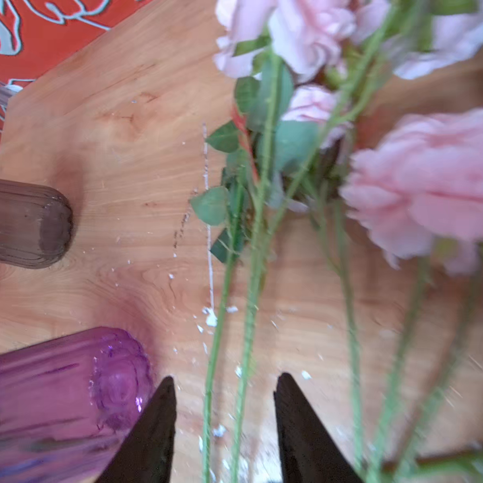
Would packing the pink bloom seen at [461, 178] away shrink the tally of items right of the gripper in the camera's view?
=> yes
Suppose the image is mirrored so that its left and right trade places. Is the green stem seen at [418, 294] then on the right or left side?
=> left
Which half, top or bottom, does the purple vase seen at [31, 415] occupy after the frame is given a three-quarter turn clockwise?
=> bottom
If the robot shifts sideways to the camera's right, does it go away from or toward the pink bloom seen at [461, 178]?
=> toward
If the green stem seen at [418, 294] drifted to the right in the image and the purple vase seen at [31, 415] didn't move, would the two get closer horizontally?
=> no
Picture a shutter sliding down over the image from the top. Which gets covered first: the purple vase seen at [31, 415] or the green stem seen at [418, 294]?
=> the green stem
